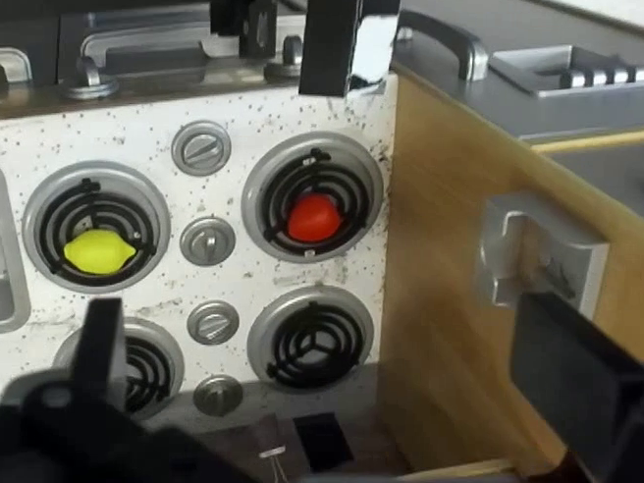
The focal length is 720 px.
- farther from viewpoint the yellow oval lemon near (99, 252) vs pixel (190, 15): pixel (190, 15)
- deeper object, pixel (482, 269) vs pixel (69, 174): pixel (69, 174)
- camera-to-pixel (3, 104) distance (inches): 23.5
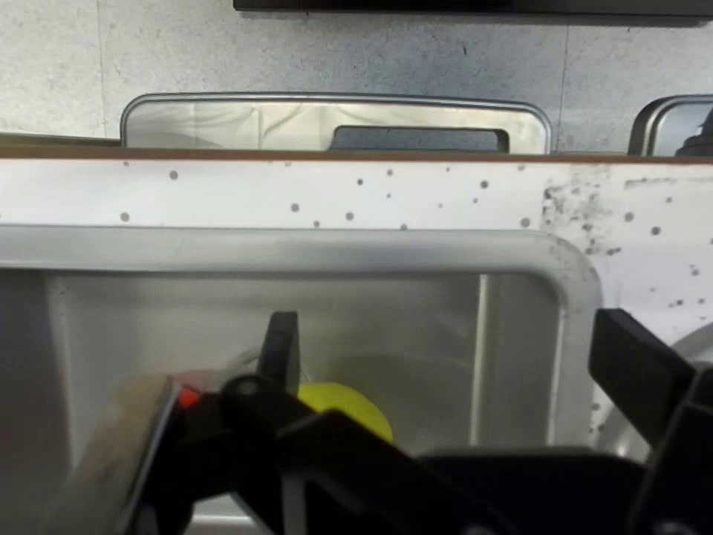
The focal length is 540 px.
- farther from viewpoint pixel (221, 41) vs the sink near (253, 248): pixel (221, 41)
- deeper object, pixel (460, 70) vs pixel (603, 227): pixel (460, 70)
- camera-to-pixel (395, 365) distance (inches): 10.4
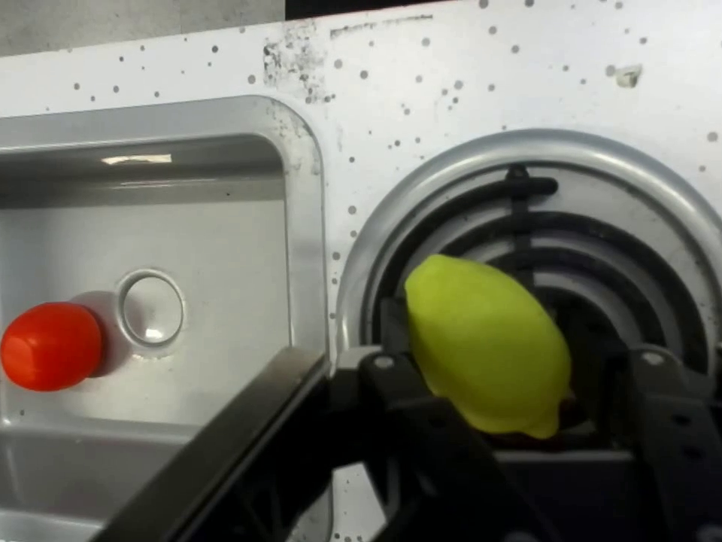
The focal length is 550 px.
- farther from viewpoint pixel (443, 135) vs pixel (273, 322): pixel (273, 322)
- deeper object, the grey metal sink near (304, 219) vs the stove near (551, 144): grey metal sink
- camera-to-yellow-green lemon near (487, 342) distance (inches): 5.7
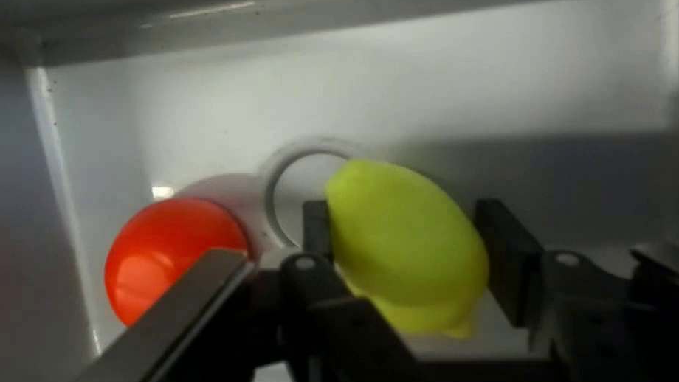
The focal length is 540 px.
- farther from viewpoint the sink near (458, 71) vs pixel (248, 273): sink near (458, 71)
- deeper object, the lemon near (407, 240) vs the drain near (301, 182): drain
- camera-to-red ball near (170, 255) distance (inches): 6.9
